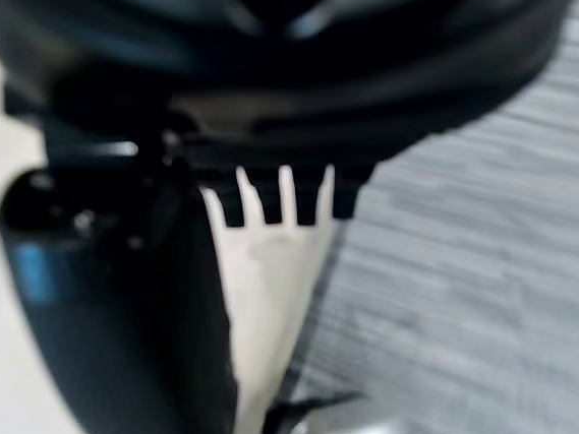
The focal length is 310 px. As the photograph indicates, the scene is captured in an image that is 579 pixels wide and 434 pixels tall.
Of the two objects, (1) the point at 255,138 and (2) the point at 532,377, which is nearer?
(1) the point at 255,138

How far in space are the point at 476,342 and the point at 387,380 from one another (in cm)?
19.1

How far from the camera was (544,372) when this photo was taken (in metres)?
0.541

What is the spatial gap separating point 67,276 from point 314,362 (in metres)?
0.613

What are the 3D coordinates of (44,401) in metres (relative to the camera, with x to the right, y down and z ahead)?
(-0.183, 0.138, 0.232)

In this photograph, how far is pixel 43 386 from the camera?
0.777 feet

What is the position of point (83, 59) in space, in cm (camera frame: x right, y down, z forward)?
(-3.2, -2.4, 4.9)

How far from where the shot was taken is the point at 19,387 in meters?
0.238

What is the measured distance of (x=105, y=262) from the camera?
6.8cm

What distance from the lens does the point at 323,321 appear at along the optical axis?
0.638 meters

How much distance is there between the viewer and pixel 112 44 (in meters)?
0.046

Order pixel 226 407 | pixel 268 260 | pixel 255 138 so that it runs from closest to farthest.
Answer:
pixel 255 138 → pixel 226 407 → pixel 268 260

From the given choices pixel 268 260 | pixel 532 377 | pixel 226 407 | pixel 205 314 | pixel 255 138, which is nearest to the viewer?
pixel 255 138

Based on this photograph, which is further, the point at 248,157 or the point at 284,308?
the point at 284,308

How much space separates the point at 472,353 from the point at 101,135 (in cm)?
69.7

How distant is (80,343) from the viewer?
0.073 metres

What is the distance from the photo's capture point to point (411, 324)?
0.609m

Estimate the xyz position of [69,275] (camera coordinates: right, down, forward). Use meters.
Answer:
(-0.046, 0.013, 0.067)

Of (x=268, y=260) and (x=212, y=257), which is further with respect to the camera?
(x=268, y=260)

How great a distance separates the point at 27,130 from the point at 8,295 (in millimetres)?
187

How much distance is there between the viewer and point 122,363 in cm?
7.8

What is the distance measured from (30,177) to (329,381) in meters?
0.624

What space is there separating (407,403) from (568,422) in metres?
0.275
